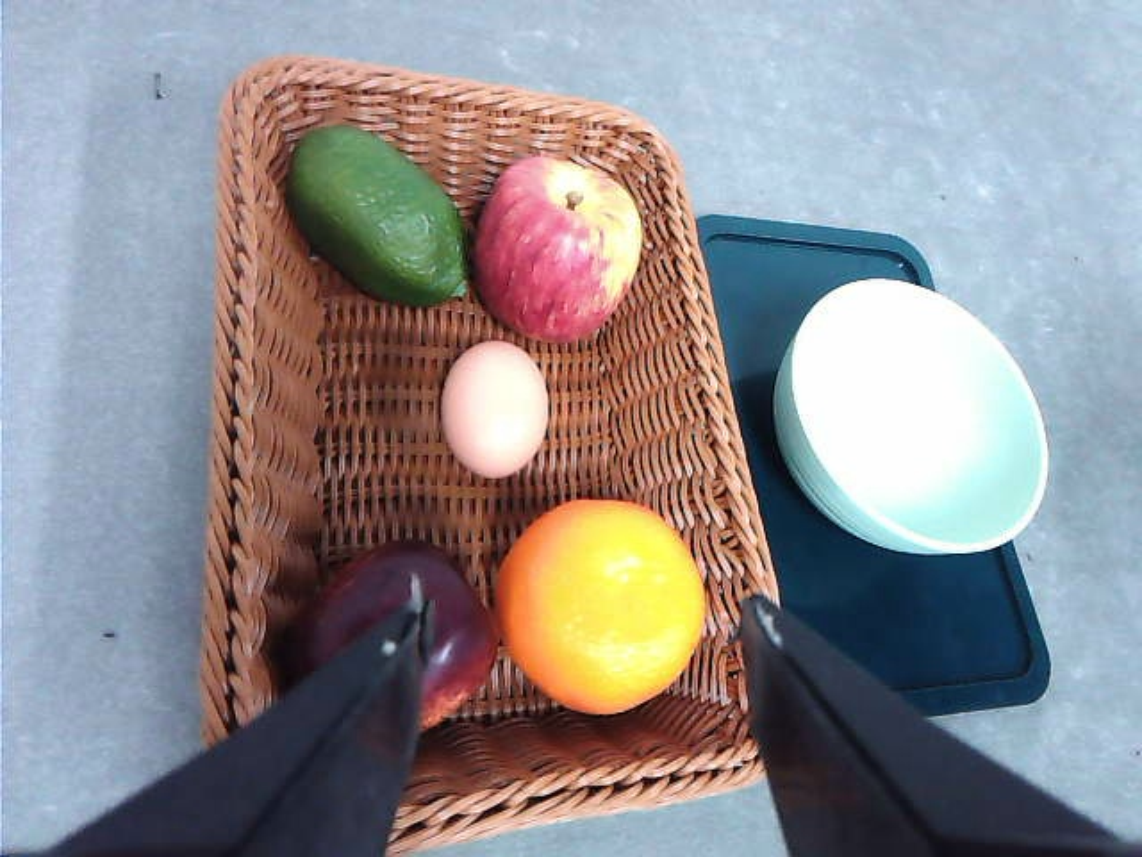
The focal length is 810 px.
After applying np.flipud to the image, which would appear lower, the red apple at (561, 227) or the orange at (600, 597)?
the red apple
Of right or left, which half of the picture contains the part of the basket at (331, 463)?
left
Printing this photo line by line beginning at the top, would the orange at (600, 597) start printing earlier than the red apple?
no
